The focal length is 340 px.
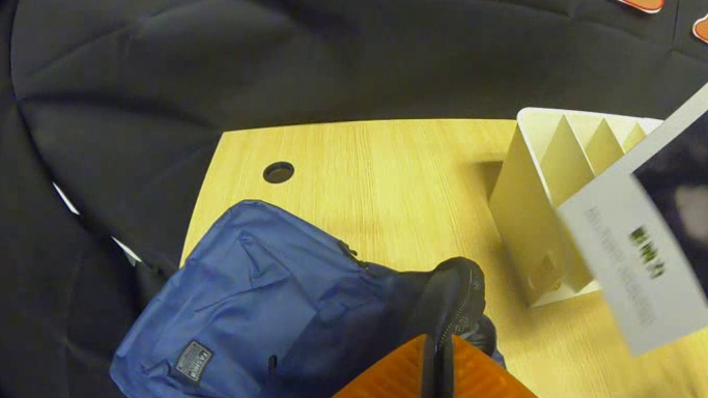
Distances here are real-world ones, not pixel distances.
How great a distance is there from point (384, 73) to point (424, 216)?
291 mm

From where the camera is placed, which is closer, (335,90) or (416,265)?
(416,265)

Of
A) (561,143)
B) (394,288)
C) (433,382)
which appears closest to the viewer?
(433,382)

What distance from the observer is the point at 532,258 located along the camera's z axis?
38.7 centimetres

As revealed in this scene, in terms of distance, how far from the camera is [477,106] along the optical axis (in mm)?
624

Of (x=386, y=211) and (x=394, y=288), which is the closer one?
(x=394, y=288)

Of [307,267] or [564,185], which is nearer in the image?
[307,267]

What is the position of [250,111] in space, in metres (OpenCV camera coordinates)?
(-0.209, -0.190, 0.609)

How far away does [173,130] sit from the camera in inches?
23.11

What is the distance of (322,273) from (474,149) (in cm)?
43.1

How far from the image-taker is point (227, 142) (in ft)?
2.179

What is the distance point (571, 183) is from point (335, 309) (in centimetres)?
37.8

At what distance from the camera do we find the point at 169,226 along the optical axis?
75.8 cm

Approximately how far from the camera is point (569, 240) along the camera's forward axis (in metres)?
0.306

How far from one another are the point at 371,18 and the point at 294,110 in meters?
0.258

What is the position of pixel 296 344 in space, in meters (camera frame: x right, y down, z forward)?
(-0.062, 0.157, 0.292)

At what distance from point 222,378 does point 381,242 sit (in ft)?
1.026

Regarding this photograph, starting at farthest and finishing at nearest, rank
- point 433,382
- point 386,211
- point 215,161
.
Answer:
1. point 215,161
2. point 386,211
3. point 433,382

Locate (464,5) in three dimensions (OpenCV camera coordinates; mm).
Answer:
(147, -335, 402)

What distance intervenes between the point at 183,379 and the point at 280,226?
0.222m

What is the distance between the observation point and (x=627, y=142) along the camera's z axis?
16.15 inches

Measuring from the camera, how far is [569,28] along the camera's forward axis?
0.414 m

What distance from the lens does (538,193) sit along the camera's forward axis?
1.198 feet
